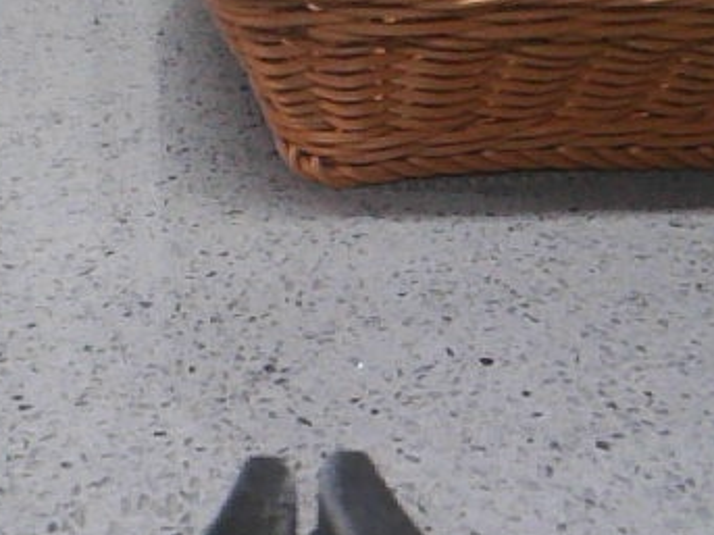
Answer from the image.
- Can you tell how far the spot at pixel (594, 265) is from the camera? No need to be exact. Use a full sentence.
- The camera's distance to the spot at pixel (594, 265) comes out to 24cm.
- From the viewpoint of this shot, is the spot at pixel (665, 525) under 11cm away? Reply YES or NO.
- NO.
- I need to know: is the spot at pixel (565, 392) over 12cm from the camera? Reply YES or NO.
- YES.
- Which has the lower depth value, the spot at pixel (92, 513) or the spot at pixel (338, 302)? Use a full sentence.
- Looking at the spot at pixel (92, 513) and the spot at pixel (338, 302), the camera sits closer to the spot at pixel (92, 513).
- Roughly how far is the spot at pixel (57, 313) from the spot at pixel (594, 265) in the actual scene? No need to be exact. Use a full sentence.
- A string stretched from the spot at pixel (57, 313) to the spot at pixel (594, 265) would measure 12cm.
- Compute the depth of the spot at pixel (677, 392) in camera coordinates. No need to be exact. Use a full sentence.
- The range from the camera to the spot at pixel (677, 392) is 21cm.
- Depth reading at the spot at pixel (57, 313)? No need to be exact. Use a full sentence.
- The image puts the spot at pixel (57, 313) at a depth of 21cm.
